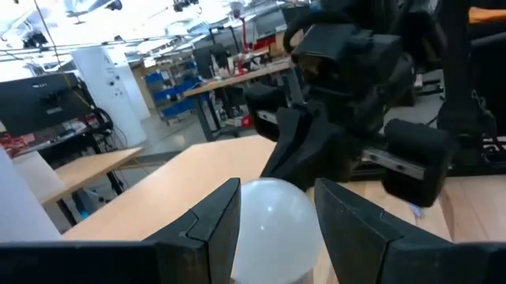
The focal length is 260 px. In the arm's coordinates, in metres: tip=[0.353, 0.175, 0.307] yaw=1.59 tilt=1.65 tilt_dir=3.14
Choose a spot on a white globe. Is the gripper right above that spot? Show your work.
White globe: pixel (280, 241)
Going straight down, the gripper lands at: (303, 271)
Error right in the picture ≈ -0.008 m
Error up in the picture ≈ 0.009 m
Picture right, in the arm's axes = (cos(yaw), sin(yaw)) = (cos(1.59), sin(1.59)) = (-0.019, 1.000)
Picture up, in the arm's axes = (-sin(yaw), cos(yaw)) = (-1.000, -0.019)
Move = error right × picture right + error up × picture up = -0.008 × (-0.019, 1.000) + 0.009 × (-1.000, -0.019) = (-0.009, -0.008) m
Target = tip + move = (0.353, 0.175) + (-0.009, -0.008) = (0.344, 0.167) m
Distance to move = √((-0.009)² + (-0.008)²) = 0.012 m
Lined up (within 0.02 m)? 0.012 < 0.02, so yes
